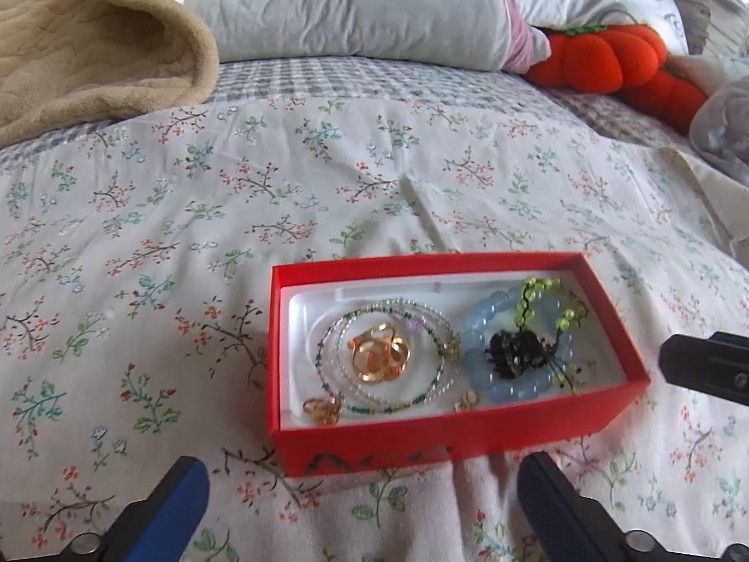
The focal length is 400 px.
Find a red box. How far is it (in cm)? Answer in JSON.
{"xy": [451, 436], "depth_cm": 16.9}
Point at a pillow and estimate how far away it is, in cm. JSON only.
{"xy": [447, 17], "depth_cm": 49.6}
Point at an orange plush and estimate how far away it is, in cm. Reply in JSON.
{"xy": [593, 59], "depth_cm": 54.2}
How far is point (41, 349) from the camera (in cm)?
21.2
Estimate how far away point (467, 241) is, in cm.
29.7
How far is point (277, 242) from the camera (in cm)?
29.7
